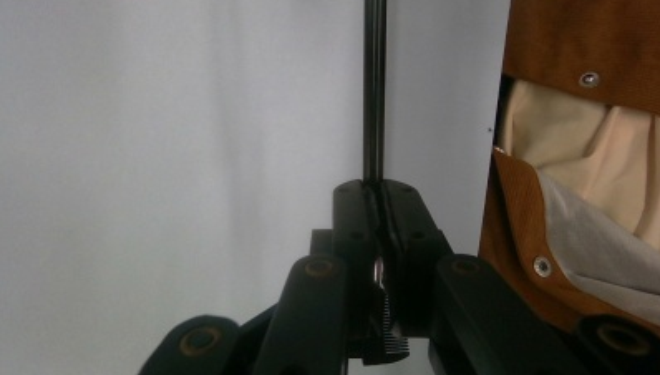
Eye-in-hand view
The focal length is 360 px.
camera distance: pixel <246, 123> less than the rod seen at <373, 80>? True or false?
false
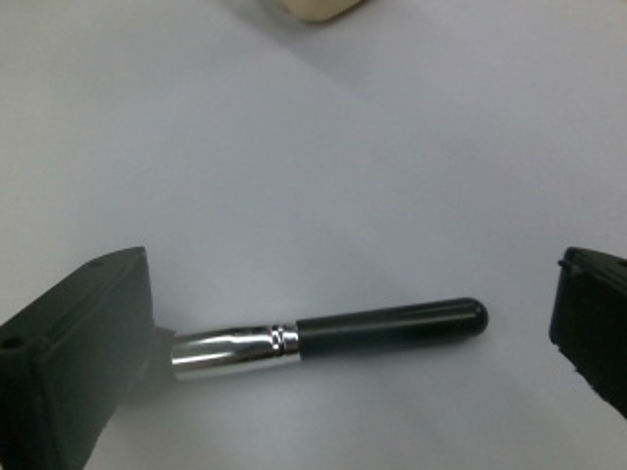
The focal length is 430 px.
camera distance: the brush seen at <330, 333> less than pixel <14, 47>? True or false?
true
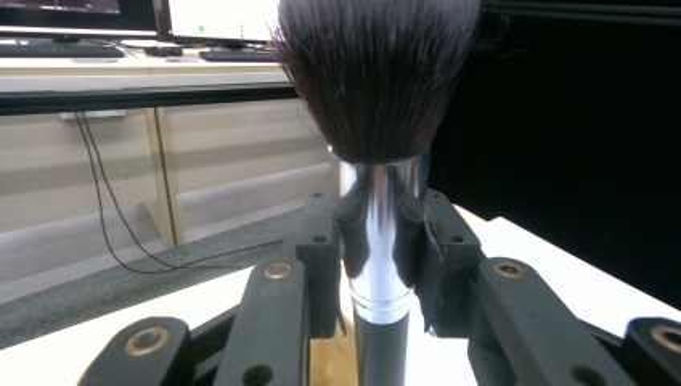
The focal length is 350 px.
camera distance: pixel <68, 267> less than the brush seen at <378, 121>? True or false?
false
